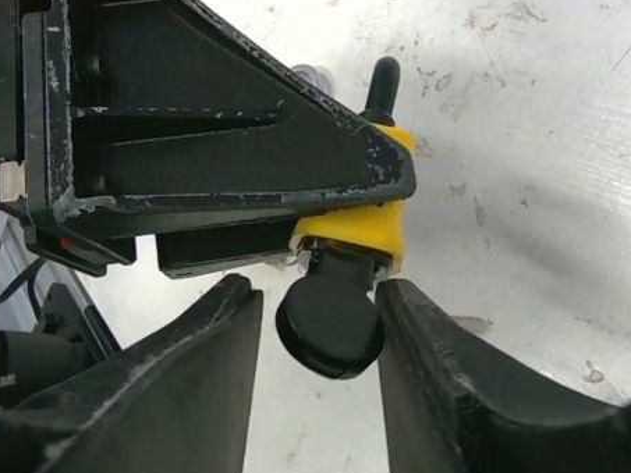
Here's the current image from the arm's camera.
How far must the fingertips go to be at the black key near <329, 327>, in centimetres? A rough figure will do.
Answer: about 2cm
